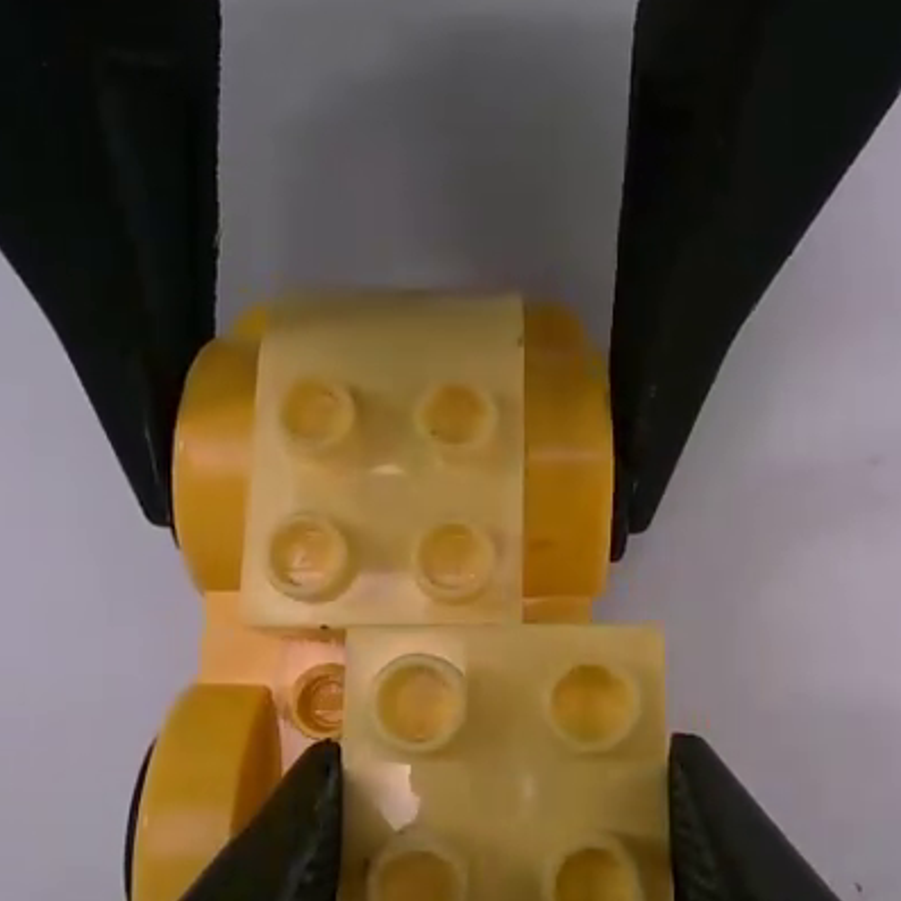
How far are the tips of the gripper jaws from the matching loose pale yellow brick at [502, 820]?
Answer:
1.3cm
